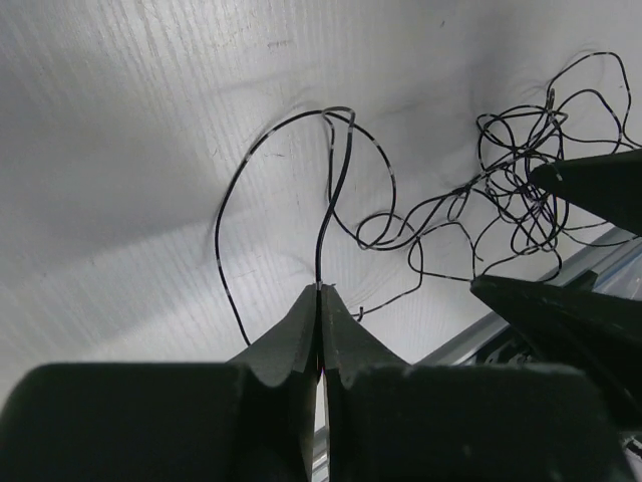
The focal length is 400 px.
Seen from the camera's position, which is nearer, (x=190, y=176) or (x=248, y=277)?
(x=190, y=176)

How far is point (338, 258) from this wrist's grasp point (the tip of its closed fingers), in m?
0.07

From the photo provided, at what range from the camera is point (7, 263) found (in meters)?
0.13

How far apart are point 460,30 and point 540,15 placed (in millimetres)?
62

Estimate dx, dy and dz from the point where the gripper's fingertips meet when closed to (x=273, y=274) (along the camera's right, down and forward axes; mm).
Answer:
(-24, -3, 51)

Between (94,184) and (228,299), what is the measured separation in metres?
0.08

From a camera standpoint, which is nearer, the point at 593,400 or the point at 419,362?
the point at 593,400

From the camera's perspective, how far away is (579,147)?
309mm

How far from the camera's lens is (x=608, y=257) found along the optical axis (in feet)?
1.62

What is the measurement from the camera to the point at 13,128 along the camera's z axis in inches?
4.58

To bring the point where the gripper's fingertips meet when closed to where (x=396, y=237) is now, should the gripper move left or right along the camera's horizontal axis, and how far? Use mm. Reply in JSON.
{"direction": "right", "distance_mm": 46}

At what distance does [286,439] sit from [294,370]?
1.6 cm

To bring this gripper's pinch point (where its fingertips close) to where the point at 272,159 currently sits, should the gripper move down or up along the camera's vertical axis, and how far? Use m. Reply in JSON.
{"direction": "up", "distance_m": 0.055}

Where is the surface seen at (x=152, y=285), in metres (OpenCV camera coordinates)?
(-0.072, 0.016, 0.166)

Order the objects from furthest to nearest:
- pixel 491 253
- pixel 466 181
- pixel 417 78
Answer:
pixel 491 253, pixel 466 181, pixel 417 78

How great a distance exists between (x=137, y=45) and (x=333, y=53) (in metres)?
0.07

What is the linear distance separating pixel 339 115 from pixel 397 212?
0.07 m

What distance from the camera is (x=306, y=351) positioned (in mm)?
83

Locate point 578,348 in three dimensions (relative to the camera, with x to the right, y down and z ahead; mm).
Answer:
(102, 41, 156)

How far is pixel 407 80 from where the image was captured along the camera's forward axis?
186mm

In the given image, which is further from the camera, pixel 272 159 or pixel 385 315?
pixel 385 315

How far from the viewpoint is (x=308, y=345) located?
8.7 cm

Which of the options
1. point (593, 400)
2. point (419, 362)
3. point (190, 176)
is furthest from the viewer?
point (419, 362)

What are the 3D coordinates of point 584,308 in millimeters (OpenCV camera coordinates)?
(99, 23, 148)

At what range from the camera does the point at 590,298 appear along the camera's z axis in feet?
0.49

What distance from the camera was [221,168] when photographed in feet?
0.52

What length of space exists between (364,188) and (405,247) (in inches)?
2.42
